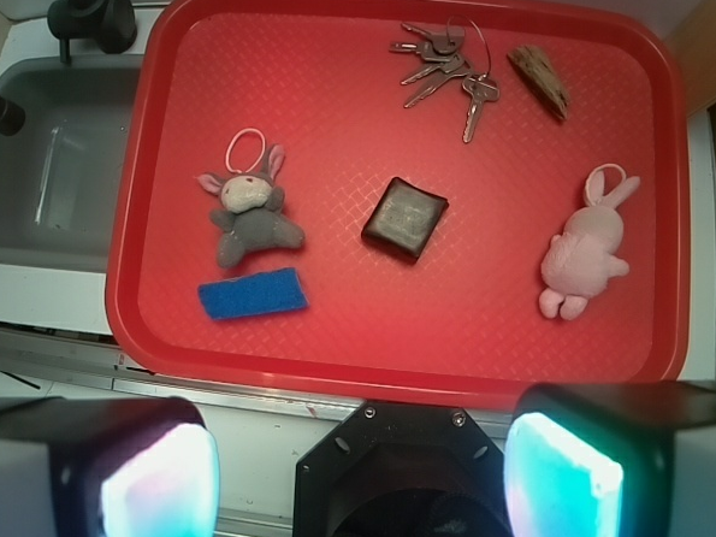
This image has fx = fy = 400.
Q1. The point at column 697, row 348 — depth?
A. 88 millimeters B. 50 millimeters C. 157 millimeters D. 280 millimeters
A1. D. 280 millimeters

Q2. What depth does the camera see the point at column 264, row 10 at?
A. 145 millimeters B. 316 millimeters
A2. B. 316 millimeters

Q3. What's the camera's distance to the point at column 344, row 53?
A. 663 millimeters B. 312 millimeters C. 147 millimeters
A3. B. 312 millimeters

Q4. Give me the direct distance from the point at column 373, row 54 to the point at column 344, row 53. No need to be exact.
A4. 23 millimeters

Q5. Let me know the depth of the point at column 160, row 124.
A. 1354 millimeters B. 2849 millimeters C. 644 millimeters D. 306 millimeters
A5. D. 306 millimeters

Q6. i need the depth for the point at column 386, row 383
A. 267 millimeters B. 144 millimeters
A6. A. 267 millimeters

